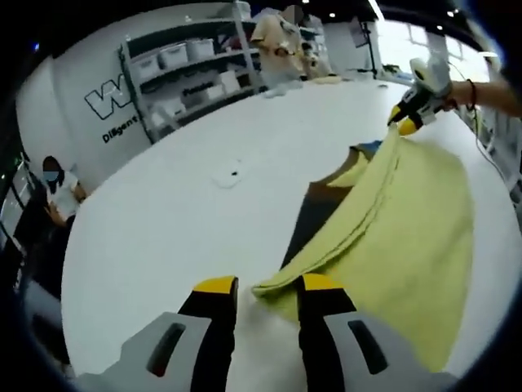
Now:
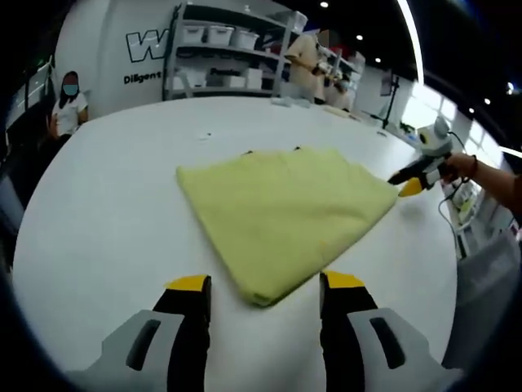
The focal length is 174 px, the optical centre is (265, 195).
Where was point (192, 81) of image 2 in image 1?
[170, 110]
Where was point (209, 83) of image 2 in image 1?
[188, 105]
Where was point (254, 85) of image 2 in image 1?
[233, 87]
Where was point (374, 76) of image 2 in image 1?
[339, 31]
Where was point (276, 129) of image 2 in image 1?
[302, 128]
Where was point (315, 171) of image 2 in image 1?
[395, 176]
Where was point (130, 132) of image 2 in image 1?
[129, 208]
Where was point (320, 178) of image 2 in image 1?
[407, 184]
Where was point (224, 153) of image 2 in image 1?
[277, 200]
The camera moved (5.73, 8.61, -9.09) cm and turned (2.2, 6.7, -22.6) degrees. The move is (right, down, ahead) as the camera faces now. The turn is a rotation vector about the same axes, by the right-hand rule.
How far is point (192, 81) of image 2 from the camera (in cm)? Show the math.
Same point in image 1: (170, 110)
Lens distortion: too large to triangulate
Estimated depth ≈ 161.4 cm
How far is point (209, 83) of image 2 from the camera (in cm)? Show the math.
Same point in image 1: (188, 105)
Lens distortion: too large to triangulate
Estimated depth ≈ 208.8 cm
